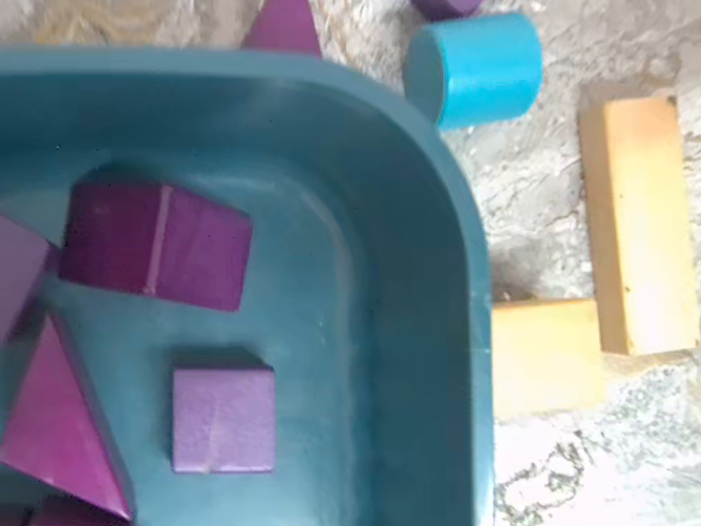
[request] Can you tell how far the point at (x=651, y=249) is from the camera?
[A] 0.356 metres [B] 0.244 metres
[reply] [B]
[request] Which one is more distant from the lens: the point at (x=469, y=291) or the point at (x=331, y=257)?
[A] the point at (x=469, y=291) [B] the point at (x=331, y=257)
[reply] [B]
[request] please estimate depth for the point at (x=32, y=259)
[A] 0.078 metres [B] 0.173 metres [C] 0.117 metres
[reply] [B]
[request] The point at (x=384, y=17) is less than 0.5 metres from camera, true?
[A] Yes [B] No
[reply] [A]
